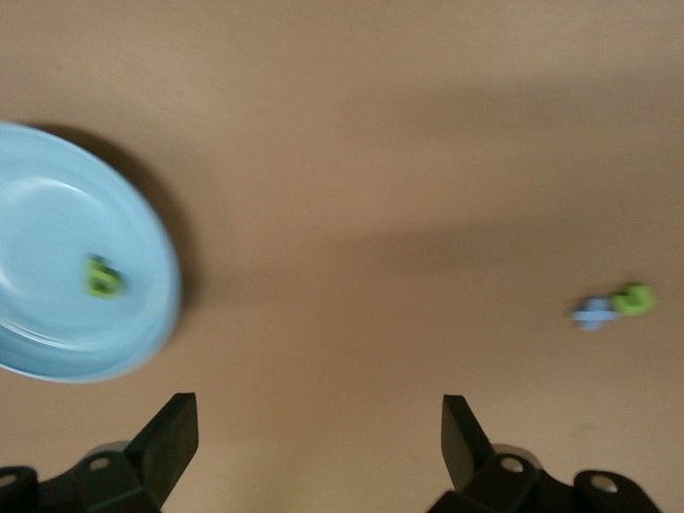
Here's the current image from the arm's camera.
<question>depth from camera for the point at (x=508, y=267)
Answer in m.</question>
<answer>0.326 metres</answer>
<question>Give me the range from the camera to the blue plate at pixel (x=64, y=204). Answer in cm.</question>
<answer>30.0 centimetres</answer>
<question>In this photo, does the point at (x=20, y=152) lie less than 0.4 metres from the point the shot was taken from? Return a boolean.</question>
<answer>true</answer>
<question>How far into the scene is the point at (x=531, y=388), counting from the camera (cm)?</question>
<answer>37.2 centimetres</answer>
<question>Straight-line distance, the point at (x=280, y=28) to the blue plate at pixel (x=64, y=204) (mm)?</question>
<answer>200 millimetres</answer>
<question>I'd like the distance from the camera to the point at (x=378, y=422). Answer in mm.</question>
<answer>385 millimetres</answer>
